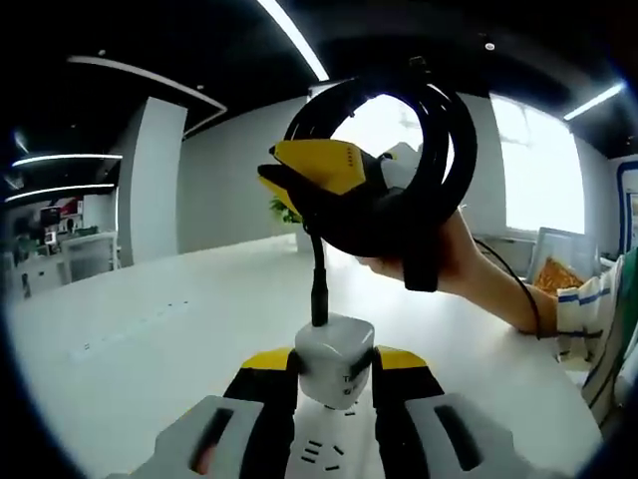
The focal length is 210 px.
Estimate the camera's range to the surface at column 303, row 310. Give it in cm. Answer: The camera is 33.4 centimeters from the surface at column 303, row 310.
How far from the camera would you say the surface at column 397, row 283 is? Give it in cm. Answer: About 47.3 centimeters.
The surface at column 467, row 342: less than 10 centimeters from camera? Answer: no
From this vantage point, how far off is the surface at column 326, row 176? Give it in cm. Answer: Close to 11.2 centimeters.
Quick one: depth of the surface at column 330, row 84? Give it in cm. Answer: 200.2 centimeters, roughly.
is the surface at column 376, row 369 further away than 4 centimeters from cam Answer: yes
